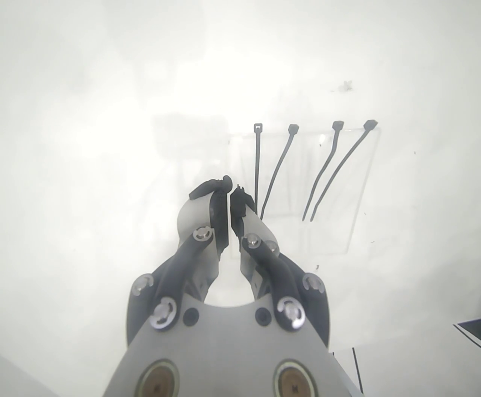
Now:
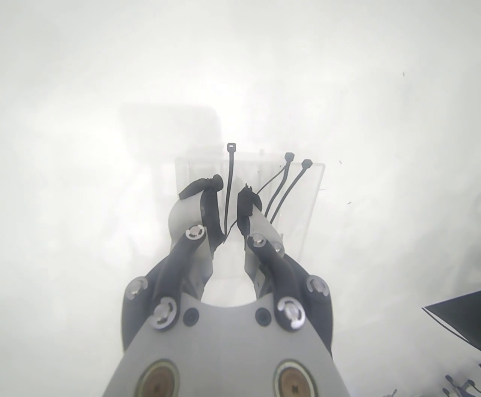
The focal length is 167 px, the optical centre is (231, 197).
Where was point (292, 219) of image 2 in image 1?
[325, 254]
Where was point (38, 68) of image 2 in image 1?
[164, 170]
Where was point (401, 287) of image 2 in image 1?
[423, 307]
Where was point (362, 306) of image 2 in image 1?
[387, 323]
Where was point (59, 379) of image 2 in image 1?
hidden
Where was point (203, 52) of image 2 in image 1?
[266, 153]
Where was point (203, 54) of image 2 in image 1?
[266, 154]
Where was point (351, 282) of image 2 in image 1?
[375, 303]
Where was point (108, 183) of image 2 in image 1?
hidden
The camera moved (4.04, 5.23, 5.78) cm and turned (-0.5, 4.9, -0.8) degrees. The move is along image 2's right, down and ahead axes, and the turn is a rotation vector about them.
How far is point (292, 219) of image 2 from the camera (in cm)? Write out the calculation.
Match in image 1: (325, 254)
Lens distortion: small
Without the rotation = (325, 254) rotated by (0.5, -4.9, 0.8) degrees = (306, 251)
Parallax in y = 251 - 219 = 32 px
Pixels from centre = 251 - 197 = 54 px
Depth = (focal length × move down - pixels from centre × move ahead) / parallax = (167 × 5.23 - 54 × 5.78) / 32 = (873.41 - 312.12) / 32 = 561.29 / 32 = 17.5 cm
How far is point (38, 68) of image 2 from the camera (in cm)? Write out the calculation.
Match in image 1: (164, 170)
Lens distortion: small
Without the rotation = (164, 170) rotated by (0.5, -4.9, 0.8) degrees = (147, 166)
Parallax in x = 147 - 38 = 109 px
Pixels from centre = 147 - 231 = -84 px
Depth = (focal length × move right - pixels from centre × move ahead) / parallax = (167 × 4.04 - (-84) × 5.78) / 109 = (674.68 - (-485.52)) / 109 = 1160.2 / 109 = 10.6 cm
